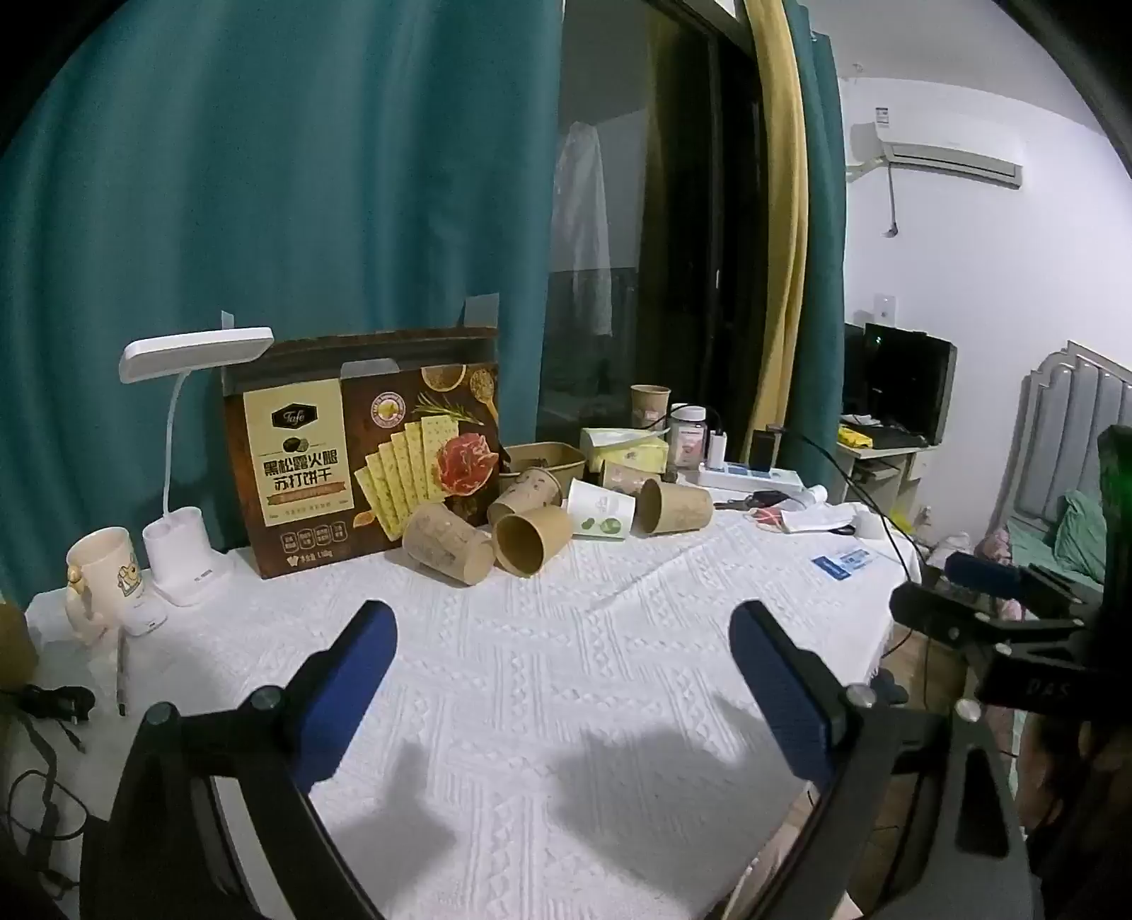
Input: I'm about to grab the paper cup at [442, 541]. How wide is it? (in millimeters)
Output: Approx. 61 mm.
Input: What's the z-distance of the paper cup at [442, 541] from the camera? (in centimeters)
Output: Approx. 43.7 cm.
